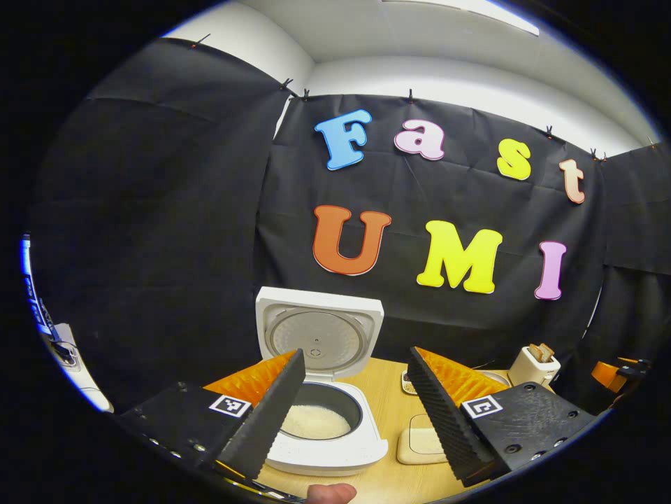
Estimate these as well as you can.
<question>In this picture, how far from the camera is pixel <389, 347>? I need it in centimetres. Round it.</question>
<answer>83 cm</answer>
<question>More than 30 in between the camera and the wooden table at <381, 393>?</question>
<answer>no</answer>
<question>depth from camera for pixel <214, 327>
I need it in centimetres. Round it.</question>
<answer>77 cm</answer>
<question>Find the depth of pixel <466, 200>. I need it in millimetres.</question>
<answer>760 mm</answer>
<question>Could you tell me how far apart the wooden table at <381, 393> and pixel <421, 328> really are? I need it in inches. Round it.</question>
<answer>15 in</answer>
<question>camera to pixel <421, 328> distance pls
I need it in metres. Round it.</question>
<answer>0.80 m</answer>
